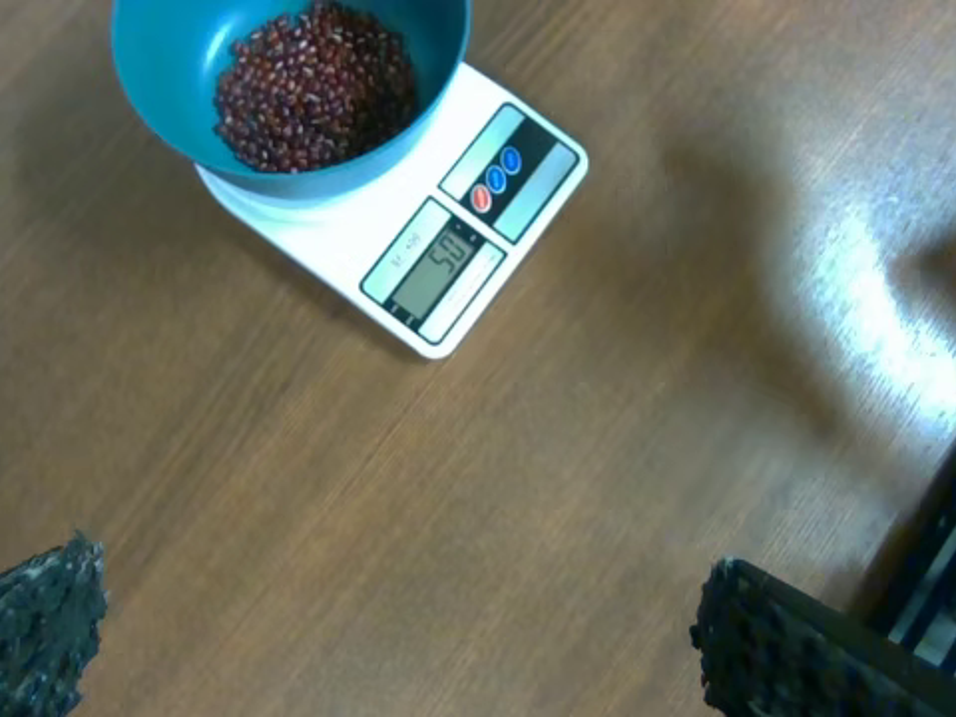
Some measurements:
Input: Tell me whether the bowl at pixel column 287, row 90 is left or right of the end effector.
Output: left
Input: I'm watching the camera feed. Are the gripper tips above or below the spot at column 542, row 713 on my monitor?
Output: above
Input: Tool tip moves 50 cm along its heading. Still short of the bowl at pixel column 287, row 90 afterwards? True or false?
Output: false
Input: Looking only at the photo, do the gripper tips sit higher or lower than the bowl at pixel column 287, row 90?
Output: lower
